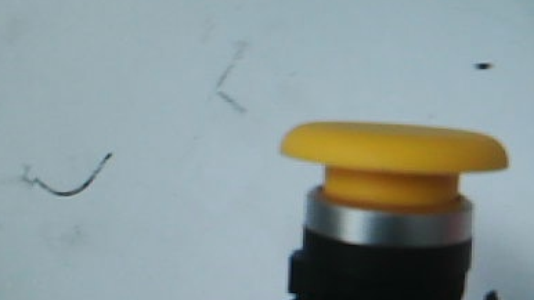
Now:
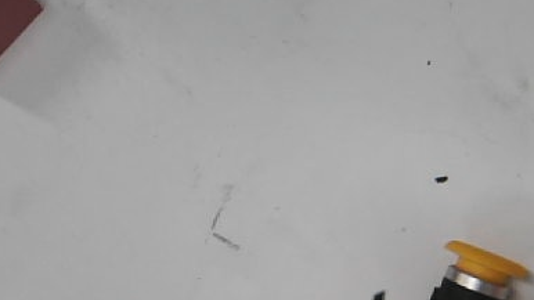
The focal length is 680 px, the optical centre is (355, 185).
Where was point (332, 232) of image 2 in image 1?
[350, 108]
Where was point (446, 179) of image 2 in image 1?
[488, 66]
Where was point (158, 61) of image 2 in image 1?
out of view
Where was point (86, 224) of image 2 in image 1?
[83, 64]
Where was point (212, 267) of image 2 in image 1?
[212, 128]
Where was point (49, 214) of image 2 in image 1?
[45, 48]
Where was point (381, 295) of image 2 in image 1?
hidden
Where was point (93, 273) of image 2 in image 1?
[82, 117]
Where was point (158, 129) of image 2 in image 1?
out of view
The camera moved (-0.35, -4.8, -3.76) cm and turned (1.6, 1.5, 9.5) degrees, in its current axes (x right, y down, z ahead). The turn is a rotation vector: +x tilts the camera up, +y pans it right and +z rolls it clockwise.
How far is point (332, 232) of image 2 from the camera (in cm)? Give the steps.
In image 1: (350, 108)
Lens distortion: small
With the camera's turn undone = (350, 108) rotated by (-1.6, -1.5, -9.5) degrees = (321, 130)
Shift in y = 130 - 232 = -102 px
Pixels from centre = 130 - 185 = -55 px
Depth = (focal length · move down - pixels from centre · move ahead) / shift = (680 · (-4.8) - (-55) · (-3.76)) / (-102) = (-3264 - 206.8) / (-102) = -3470.8 / (-102) = 34.0 cm
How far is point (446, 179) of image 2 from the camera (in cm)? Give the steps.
In image 1: (488, 66)
Lens distortion: small
With the camera's turn undone = (488, 66) rotated by (-1.6, -1.5, -9.5) degrees = (449, 67)
Shift in y = 67 - 179 = -112 px
Pixels from centre = 67 - 185 = -118 px
Depth = (focal length · move down - pixels from centre · move ahead) / shift = (680 · (-4.8) - (-118) · (-3.76)) / (-112) = (-3264 - 443.68) / (-112) = -3707.68 / (-112) = 33.1 cm
